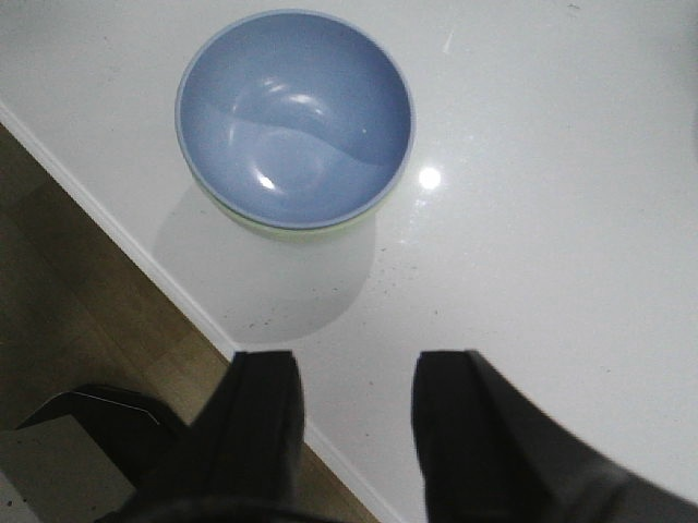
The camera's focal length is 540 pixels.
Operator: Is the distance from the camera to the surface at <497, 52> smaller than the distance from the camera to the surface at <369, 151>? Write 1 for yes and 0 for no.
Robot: 0
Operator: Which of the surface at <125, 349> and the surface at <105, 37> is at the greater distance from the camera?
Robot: The surface at <125, 349>
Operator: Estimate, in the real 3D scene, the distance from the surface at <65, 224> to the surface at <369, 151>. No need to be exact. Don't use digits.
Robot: Nine hundred seventy-eight millimetres
